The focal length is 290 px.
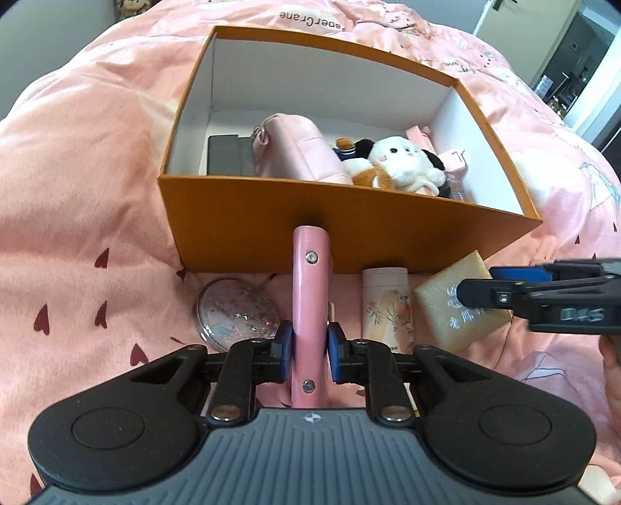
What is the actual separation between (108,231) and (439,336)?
0.753 feet

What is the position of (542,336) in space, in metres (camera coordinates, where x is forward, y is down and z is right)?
(0.233, 0.084, 0.251)

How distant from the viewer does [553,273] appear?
0.155 meters

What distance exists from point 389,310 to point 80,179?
0.252 m

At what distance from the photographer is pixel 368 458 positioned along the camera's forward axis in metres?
0.047

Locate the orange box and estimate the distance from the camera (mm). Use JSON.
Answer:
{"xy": [248, 225], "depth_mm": 168}

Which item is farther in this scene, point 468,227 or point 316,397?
point 468,227

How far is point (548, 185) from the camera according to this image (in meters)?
0.317

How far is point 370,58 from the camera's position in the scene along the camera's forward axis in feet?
0.856

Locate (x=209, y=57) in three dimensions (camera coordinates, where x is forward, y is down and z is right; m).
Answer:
(0.224, -0.201, -0.102)

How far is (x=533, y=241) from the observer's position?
33.4 centimetres

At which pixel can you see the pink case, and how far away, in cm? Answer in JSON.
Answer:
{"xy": [310, 295], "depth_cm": 13.9}

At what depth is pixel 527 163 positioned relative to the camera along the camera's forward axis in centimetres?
35.0

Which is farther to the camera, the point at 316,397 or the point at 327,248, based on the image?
the point at 327,248

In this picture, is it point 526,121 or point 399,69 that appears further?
point 526,121

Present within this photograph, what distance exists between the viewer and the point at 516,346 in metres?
0.243

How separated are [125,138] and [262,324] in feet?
0.587

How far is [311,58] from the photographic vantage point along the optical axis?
0.850ft

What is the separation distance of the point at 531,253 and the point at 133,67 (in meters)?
0.547
